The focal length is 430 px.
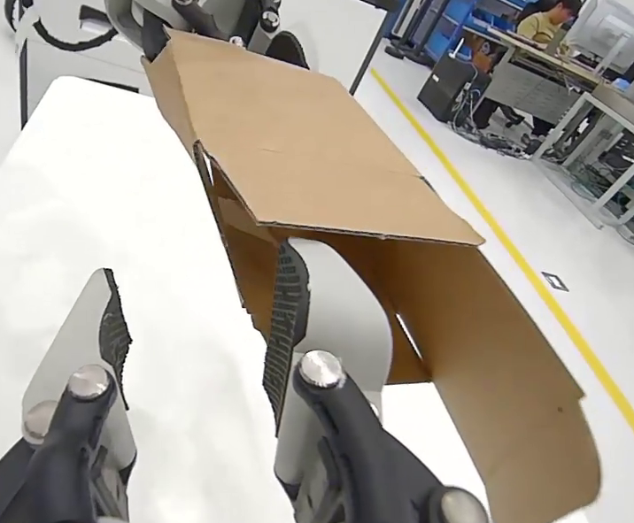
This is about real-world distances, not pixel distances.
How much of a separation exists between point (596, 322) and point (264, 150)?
8.769 ft

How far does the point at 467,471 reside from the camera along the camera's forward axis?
40.4 centimetres

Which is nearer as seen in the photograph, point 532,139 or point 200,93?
point 200,93

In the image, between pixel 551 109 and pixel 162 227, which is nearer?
pixel 162 227

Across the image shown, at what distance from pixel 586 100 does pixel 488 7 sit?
212.4cm

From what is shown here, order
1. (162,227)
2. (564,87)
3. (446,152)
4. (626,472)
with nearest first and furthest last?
1. (162,227)
2. (626,472)
3. (446,152)
4. (564,87)

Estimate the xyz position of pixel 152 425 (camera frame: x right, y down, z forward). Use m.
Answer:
(-0.127, 0.127, 0.302)

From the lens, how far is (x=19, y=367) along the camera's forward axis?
0.282 meters

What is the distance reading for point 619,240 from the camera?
11.644ft

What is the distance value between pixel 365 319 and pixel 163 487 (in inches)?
10.23

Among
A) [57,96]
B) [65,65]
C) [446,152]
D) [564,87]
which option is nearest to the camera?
[57,96]

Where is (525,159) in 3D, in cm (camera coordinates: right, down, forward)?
(183.9, -89.8, 419.2)

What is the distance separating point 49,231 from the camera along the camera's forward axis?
15.17 inches

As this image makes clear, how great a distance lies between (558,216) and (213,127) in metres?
3.746

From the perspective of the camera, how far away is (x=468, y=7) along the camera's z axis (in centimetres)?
520.9

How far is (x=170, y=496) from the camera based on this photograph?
0.272m

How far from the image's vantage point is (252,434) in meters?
0.336

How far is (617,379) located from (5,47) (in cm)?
330.0

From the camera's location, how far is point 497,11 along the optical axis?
17.546 ft

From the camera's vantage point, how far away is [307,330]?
90 mm

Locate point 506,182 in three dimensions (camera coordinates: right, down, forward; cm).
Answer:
(140.5, -57.9, 351.1)

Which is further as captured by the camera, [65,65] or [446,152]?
[446,152]

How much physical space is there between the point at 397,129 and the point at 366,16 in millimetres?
2555
